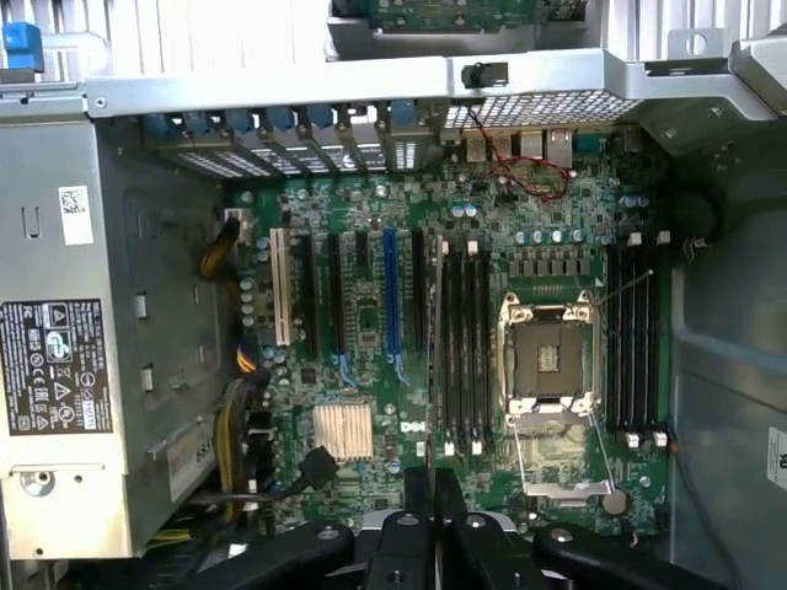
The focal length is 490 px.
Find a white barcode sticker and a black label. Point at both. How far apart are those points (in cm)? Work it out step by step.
White barcode sticker: at (75, 215), depth ≈ 21.8 cm
Black label: at (52, 368), depth ≈ 22.5 cm
Gap across the image ≈ 7.2 cm
Depth gap = 22.5 − 21.8 = 0.7 cm
Total distance = √(gap across the image² + depth gap²) = √(7.2² + 0.7²) = 7.2 cm
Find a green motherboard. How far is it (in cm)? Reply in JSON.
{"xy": [369, 326], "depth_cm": 36.9}
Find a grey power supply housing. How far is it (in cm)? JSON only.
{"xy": [135, 247], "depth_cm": 24.4}
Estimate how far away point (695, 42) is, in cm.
21.5
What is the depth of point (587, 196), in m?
0.36
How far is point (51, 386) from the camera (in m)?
0.23
